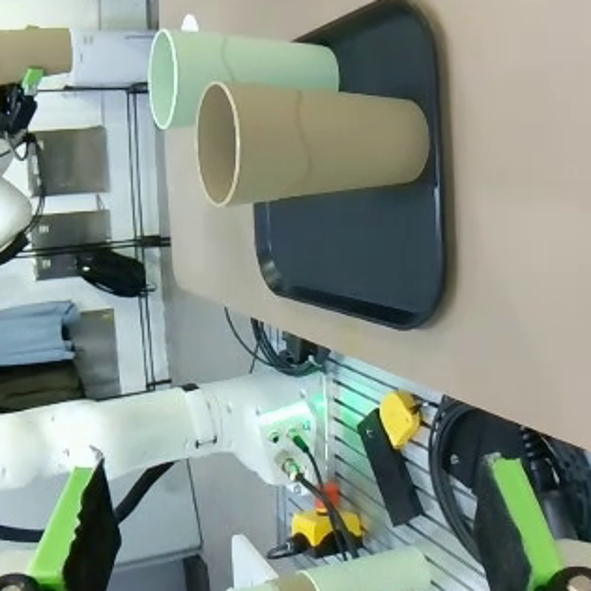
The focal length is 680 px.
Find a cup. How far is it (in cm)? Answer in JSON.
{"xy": [189, 60], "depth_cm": 52.2}
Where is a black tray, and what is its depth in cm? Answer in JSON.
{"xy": [360, 253], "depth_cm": 60.3}
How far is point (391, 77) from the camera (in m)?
0.525
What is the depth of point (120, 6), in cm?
411.3
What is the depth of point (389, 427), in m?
0.820
